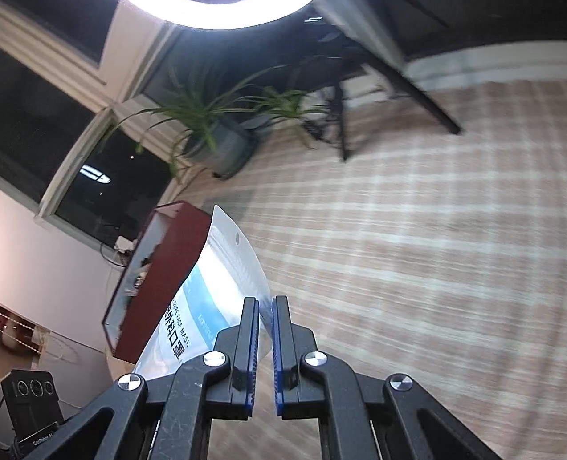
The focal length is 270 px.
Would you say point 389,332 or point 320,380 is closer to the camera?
point 320,380

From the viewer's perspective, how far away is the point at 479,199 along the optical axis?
0.218 meters

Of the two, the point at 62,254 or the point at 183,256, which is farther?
the point at 62,254

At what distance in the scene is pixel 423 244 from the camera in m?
0.243

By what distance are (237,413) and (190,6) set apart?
1.159ft

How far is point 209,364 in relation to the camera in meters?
0.074

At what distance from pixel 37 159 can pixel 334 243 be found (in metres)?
0.894

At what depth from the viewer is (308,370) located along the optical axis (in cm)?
7.7

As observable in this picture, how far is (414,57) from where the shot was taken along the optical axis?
34.3cm

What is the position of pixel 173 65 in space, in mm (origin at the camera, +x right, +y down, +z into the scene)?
(-263, -410, 550)

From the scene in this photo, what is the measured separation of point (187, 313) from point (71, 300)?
0.762m

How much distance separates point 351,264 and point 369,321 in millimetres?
70

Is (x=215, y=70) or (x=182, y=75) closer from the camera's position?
(x=215, y=70)

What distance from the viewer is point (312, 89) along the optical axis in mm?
441

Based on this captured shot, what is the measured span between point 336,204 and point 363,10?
0.949ft

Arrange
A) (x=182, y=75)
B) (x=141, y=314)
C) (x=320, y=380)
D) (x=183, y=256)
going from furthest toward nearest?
(x=182, y=75) → (x=183, y=256) → (x=141, y=314) → (x=320, y=380)

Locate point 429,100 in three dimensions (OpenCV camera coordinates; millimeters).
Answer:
(167, -146, 255)

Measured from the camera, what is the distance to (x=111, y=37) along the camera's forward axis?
420 mm

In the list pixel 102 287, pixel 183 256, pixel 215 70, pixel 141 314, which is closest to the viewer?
pixel 141 314

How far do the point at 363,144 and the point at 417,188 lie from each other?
0.129m

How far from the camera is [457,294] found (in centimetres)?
19.7

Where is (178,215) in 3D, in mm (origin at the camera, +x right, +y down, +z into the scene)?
(-181, -26, 451)

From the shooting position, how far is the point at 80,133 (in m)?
0.675
